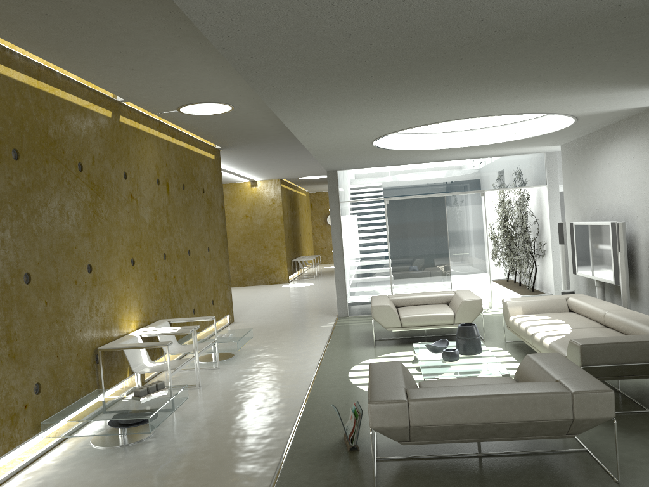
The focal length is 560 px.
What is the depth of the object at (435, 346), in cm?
619.4
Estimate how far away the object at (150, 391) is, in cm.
504.2
